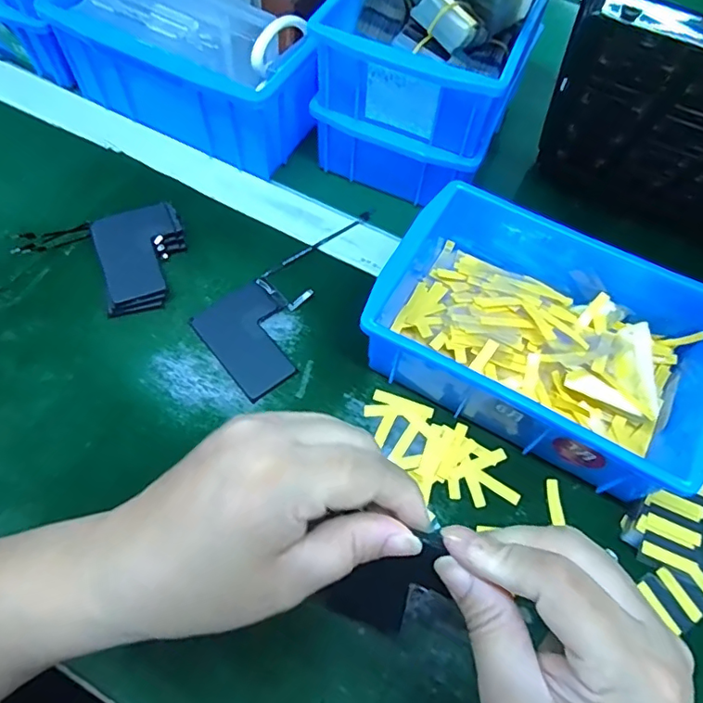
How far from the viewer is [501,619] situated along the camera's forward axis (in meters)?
0.188

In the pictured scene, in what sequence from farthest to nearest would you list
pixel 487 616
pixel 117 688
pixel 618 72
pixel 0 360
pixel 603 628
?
pixel 0 360, pixel 618 72, pixel 117 688, pixel 487 616, pixel 603 628

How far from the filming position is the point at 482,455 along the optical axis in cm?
33.3

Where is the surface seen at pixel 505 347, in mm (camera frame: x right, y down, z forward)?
(99, -3, 342)

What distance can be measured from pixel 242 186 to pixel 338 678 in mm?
355

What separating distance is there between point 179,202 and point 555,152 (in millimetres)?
311

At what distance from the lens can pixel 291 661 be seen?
276 mm

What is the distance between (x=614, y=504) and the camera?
324 millimetres

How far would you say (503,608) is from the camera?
190mm

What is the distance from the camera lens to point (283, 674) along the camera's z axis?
273 mm

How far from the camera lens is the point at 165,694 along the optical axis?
0.877 feet

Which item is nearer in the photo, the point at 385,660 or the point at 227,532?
the point at 227,532

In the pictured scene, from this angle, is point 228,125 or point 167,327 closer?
point 167,327

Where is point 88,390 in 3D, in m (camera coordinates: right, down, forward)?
(-0.167, 0.025, 0.339)

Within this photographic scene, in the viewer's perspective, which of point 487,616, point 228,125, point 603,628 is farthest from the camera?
point 228,125

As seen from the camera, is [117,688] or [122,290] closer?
[117,688]

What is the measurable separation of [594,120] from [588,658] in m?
0.340

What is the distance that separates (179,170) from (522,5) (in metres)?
0.284

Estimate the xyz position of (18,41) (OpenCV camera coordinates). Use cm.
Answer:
(-28.8, -26.8, 46.1)

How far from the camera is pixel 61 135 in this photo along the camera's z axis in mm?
443

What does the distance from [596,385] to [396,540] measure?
7.67 inches

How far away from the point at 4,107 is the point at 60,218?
5.65 inches

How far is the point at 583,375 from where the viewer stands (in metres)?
0.331
